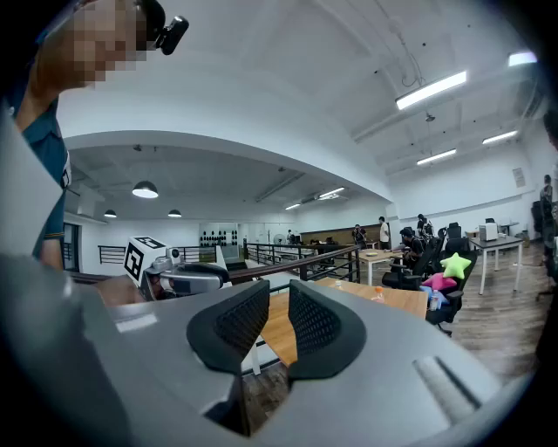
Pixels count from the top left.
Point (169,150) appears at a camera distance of 107.2 in.
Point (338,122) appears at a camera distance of 99.2 in.
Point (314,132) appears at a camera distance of 75.2 in.
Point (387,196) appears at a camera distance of 150.7 in.
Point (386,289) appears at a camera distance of 33.3 in.
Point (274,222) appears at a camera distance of 267.4 in.
